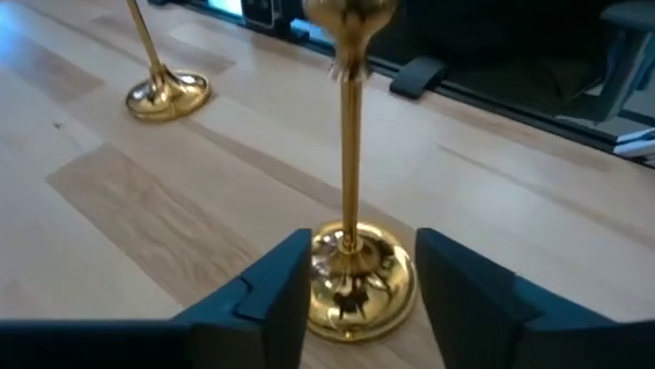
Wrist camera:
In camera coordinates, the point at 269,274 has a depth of 3.0 inches.
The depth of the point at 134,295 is 7.7 inches.
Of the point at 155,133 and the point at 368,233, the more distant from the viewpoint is the point at 155,133.
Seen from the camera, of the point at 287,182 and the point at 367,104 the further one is the point at 367,104.
